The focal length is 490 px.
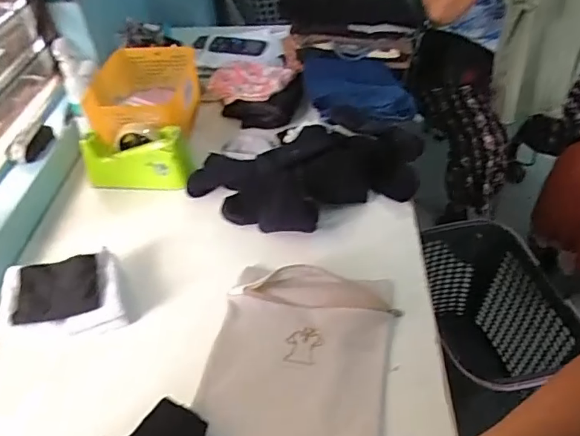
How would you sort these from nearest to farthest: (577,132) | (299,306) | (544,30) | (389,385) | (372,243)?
(389,385) → (299,306) → (372,243) → (544,30) → (577,132)

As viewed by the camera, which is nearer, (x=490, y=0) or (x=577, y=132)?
(x=490, y=0)

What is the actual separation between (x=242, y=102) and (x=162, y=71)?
24.0 cm

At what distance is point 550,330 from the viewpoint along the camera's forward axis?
44.62 inches

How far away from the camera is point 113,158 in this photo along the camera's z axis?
93.2 centimetres

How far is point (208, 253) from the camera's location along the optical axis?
2.815 ft

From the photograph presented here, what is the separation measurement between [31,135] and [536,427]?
0.985 m

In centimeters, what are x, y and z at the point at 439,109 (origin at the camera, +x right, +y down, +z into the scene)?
(45.8, -32.8, 147.8)

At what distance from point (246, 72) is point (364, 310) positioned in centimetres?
71.7

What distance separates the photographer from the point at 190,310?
0.763m

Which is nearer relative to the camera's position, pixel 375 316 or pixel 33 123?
pixel 375 316

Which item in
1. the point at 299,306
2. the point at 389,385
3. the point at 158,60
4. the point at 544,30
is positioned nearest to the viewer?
the point at 389,385

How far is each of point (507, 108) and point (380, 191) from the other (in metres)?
0.694

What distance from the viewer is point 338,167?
89.8 cm

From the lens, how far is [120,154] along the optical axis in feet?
3.052

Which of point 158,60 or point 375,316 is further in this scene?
point 158,60

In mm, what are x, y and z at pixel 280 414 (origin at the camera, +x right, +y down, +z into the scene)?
(-12, 254, 619)

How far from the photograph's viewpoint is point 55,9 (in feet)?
3.547

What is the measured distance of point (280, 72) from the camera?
1.179 m

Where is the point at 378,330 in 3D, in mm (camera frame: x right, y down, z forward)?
(127, 162, 688)

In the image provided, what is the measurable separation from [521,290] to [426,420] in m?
0.766

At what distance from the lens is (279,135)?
1.033m

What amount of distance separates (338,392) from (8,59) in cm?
117.2
